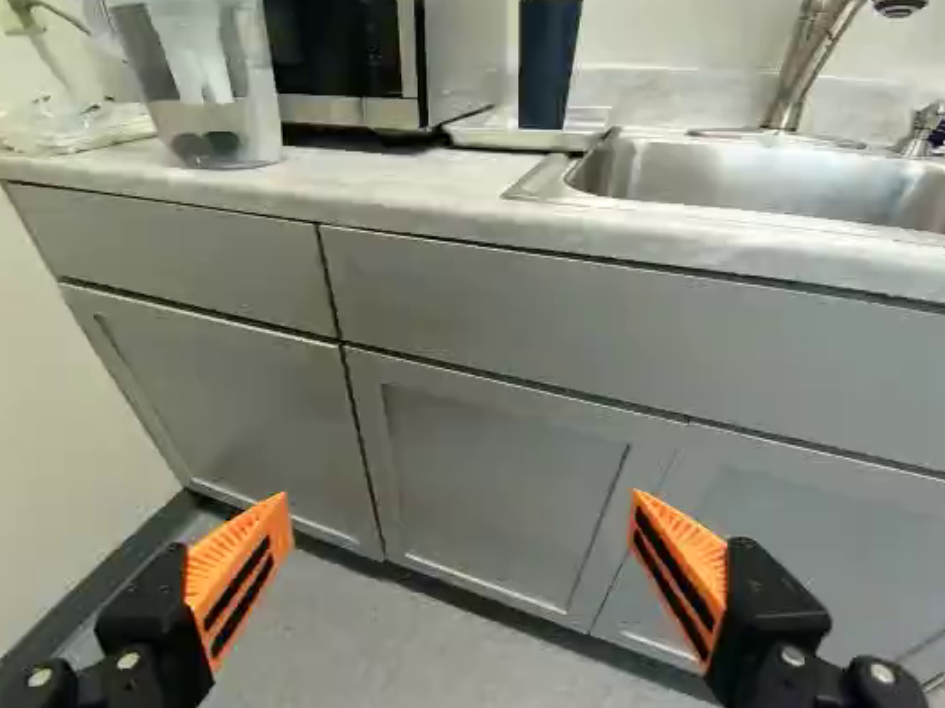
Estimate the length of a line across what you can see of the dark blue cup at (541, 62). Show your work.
Actual span ~ 7.8 cm
Opposite edges: (519, 62), (573, 63)
Span in pixels = sqrt((573 - 519)**2 + (63 - 62)**2) = 54 px
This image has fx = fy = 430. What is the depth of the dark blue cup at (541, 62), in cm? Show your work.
Depth = focal length * actual span / span in pixels = 430 * 7.8 / 54 = 62.1 cm
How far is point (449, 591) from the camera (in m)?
1.015
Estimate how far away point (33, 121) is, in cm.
69.4
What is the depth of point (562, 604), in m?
0.839
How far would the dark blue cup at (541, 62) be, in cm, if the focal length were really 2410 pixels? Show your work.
Depth = focal length * actual span / span in pixels = 2410 * 7.8 / 54 = 348.1 cm
